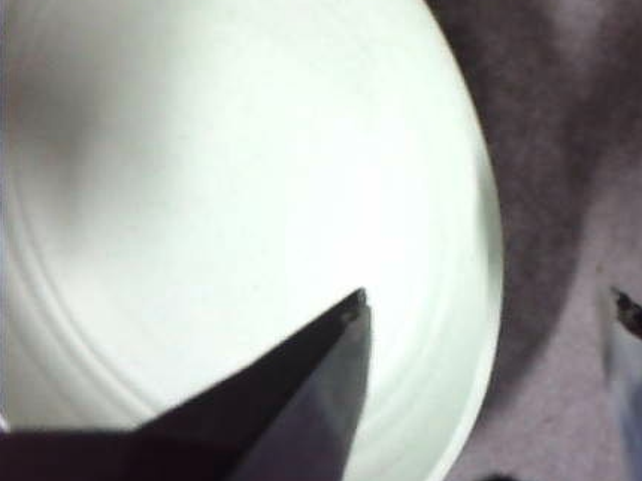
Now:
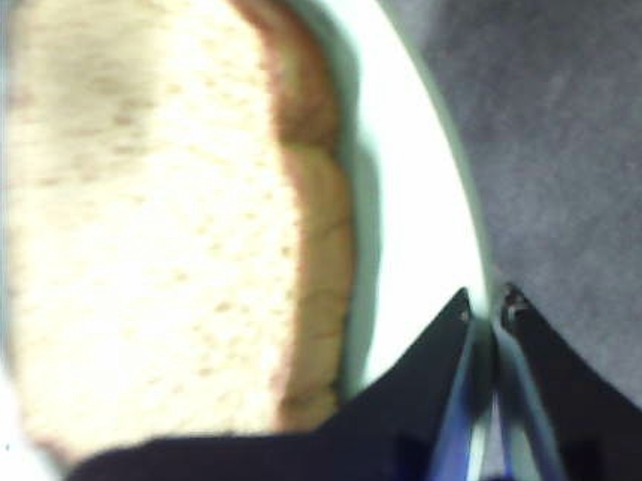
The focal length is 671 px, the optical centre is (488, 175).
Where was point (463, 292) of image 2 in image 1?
on the gripper
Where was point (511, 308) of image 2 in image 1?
on the gripper
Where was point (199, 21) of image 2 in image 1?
out of view
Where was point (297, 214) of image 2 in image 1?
out of view
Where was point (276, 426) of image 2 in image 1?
out of view
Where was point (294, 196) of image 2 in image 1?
out of view
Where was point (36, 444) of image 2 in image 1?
out of view
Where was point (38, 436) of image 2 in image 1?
out of view
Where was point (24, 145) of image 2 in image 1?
out of view
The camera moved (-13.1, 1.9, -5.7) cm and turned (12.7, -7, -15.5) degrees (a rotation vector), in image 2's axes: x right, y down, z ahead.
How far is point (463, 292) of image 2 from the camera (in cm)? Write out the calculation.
In image 1: it moves with the camera, so can't triangulate
Depth by eye: about 12.5 cm
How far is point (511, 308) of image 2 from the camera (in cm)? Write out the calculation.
In image 1: it moves with the camera, so can't triangulate
Depth by eye: about 11.8 cm
